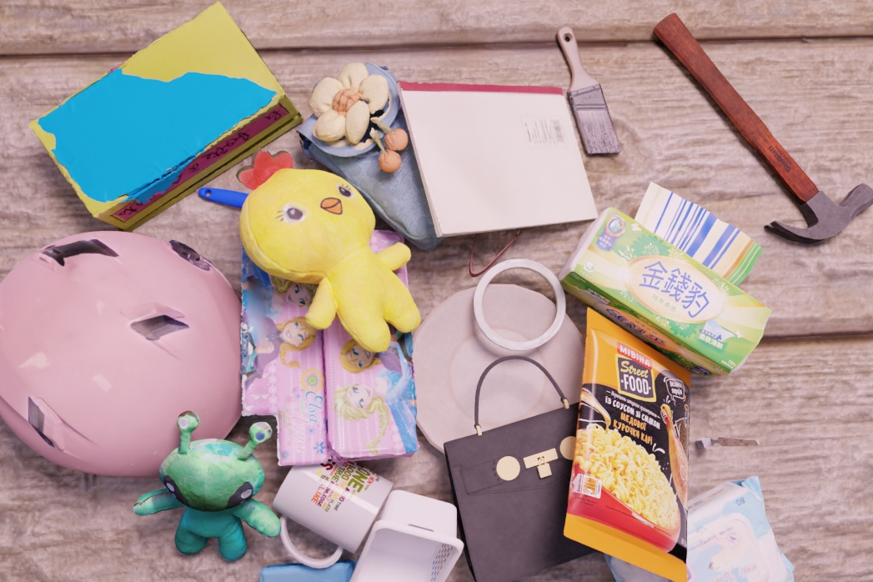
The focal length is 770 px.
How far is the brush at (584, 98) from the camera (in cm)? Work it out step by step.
Edges: (563, 26), (604, 154)
True size across the line of sight ≈ 14.6 cm
Size in pixels = √((604 - 563)² + (154 - 26)²) = 134 px
Depth = focal length · true size / size in pixels = 770 · 14.6 / 134 = 83.9 cm
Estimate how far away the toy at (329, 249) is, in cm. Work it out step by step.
Edges: (271, 173), (413, 331)
True size across the line of sight ≈ 19.4 cm
Size in pixels = √((413 - 271)² + (331 - 173)²) = 212 px
Depth = focal length · true size / size in pixels = 770 · 19.4 / 212 = 70.5 cm
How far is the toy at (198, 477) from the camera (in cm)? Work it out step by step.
Edges: (189, 410), (189, 554)
True size across the line of sight ≈ 13.1 cm
Size in pixels = 554 - 410 = 144 px
Depth = focal length · true size / size in pixels = 770 · 13.1 / 144 = 70.0 cm
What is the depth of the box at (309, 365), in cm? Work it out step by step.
Edges: (295, 282), (295, 466)
True size across the line of sight ≈ 17.6 cm
Size in pixels = 466 - 282 = 184 px
Depth = focal length · true size / size in pixels = 770 · 17.6 / 184 = 73.7 cm
